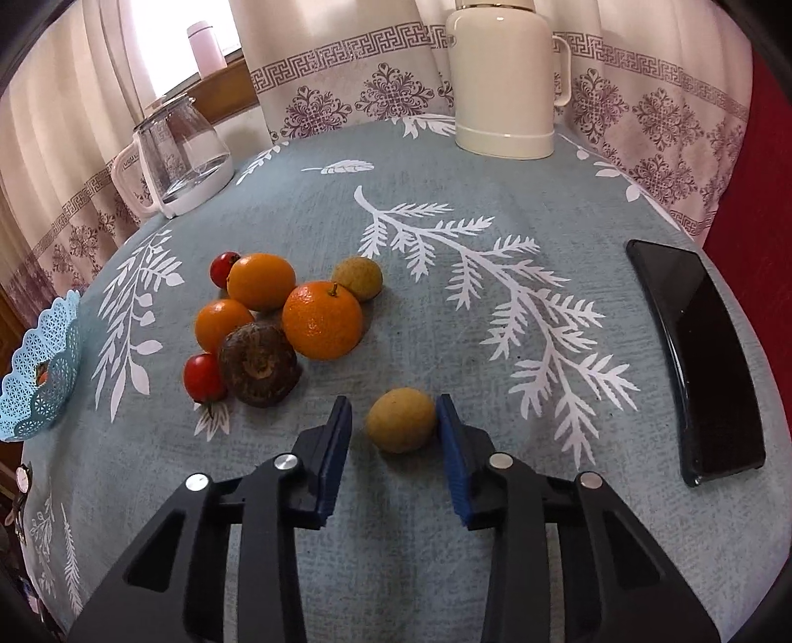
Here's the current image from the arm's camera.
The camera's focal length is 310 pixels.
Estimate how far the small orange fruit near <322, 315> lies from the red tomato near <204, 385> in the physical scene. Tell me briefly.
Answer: 7.8 cm or so.
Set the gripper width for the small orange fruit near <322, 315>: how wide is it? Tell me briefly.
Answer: Somewhere near 3.9 cm.
